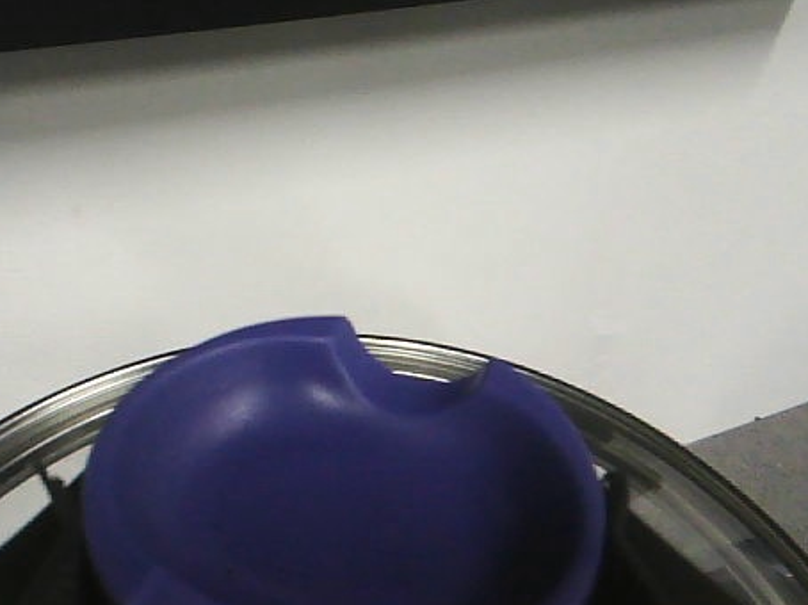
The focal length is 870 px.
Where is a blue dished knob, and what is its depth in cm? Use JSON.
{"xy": [339, 536], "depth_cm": 11.0}
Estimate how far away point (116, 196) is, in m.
0.344
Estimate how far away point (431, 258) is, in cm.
42.3
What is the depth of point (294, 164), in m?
0.371
